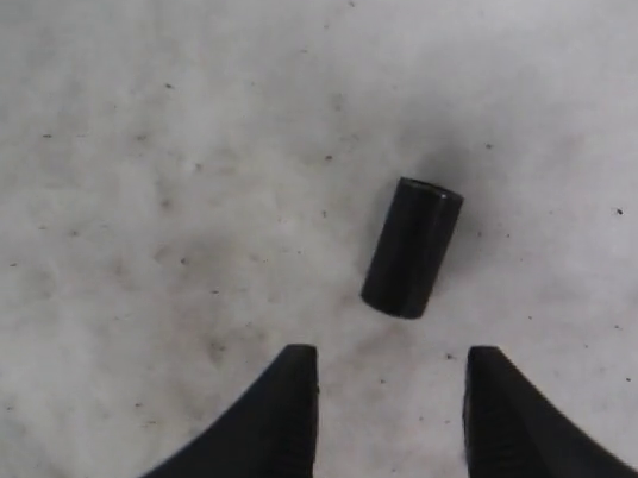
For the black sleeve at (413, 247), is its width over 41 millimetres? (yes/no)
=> no
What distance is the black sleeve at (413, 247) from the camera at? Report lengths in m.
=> about 0.143 metres
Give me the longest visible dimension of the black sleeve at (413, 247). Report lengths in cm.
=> about 3.4 centimetres
